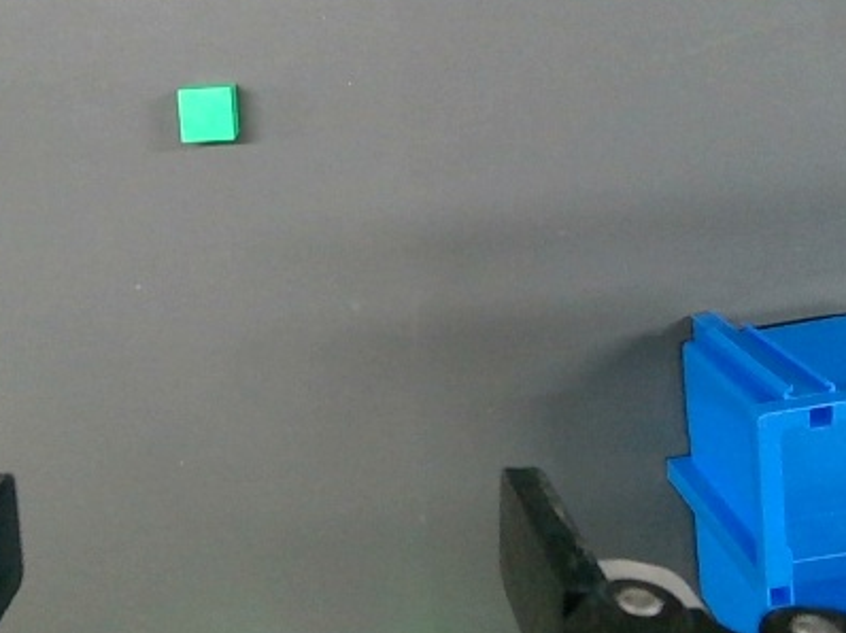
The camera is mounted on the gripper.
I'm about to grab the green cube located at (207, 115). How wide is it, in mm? around 41 millimetres
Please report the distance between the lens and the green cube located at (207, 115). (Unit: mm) around 548 millimetres
